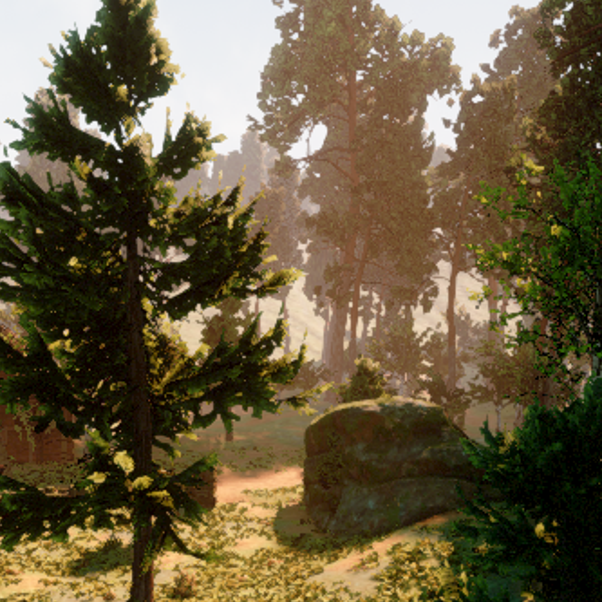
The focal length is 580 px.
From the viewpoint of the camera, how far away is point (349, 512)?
2040 cm

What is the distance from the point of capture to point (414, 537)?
17.2 meters

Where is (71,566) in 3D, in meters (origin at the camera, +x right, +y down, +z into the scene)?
(-7.50, 8.67, 17.18)

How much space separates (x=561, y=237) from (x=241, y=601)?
38.9 feet

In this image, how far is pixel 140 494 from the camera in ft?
29.1

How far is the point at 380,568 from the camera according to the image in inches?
616

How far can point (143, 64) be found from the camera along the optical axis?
39.5 ft

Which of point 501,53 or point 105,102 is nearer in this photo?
point 105,102

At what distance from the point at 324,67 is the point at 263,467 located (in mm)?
38907

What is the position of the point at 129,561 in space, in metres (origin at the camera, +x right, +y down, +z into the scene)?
(-5.77, 8.74, 17.88)

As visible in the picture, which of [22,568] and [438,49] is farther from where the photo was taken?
[438,49]

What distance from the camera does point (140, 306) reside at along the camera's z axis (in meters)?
12.1

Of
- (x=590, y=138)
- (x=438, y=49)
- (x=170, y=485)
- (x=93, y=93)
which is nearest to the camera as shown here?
(x=170, y=485)

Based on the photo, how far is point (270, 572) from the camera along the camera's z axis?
17.3 m

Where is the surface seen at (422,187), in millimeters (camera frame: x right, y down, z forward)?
(11060, -10258, 58467)

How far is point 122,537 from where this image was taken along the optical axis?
20.1 metres

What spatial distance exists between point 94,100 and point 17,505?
802cm

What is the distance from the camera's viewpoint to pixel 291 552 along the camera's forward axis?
18601 millimetres

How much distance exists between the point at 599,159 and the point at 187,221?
27027 millimetres

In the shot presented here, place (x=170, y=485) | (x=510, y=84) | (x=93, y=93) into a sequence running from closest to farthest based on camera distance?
(x=170, y=485) < (x=93, y=93) < (x=510, y=84)

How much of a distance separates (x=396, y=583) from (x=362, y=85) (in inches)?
2297

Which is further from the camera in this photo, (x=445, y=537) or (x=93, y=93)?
(x=445, y=537)

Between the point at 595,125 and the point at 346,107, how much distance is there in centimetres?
3528
